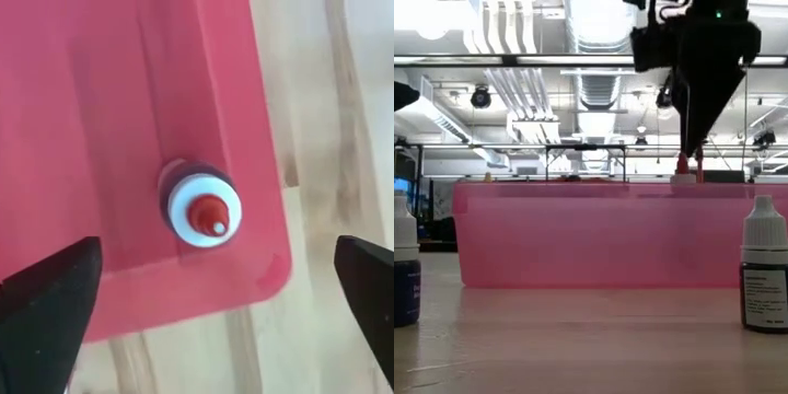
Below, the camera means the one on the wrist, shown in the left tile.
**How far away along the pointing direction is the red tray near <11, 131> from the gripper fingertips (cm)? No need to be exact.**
I'd say 12 centimetres.

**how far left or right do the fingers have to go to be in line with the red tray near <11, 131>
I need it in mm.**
Should be 121 millimetres to the left.

